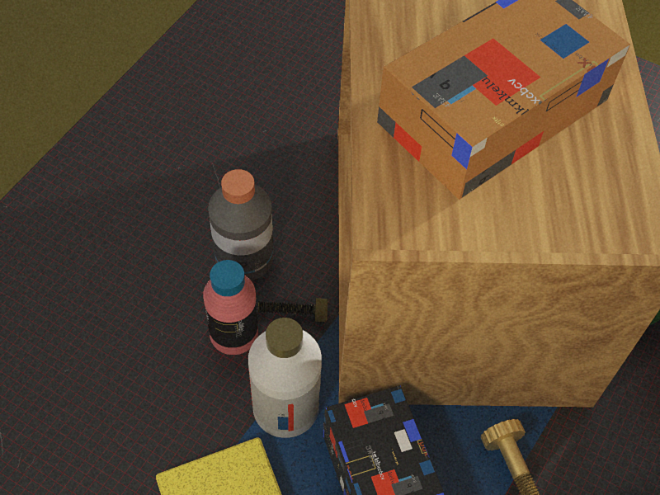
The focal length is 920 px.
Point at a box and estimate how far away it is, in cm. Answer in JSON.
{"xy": [497, 87], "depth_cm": 66.0}
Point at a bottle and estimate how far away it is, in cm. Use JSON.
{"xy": [285, 379], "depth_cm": 75.1}
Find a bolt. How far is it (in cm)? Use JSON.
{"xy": [287, 308], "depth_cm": 89.8}
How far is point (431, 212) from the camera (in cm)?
67.6
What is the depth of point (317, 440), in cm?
84.0
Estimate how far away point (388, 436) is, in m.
0.773
